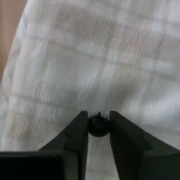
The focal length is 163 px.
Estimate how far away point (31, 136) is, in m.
0.104
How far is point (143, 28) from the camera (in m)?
0.113
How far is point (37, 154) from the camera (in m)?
0.035
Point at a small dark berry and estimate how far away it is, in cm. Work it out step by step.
Pixel: (99, 126)
Edge pixels: (99, 112), (99, 137)
Size in pixels = 137 − 112 = 25 px
True size ≈ 1.6 cm
Distance from the camera = focal length × true size ÷ size in pixels = 163 × 1.6 ÷ 25 = 10.4 cm
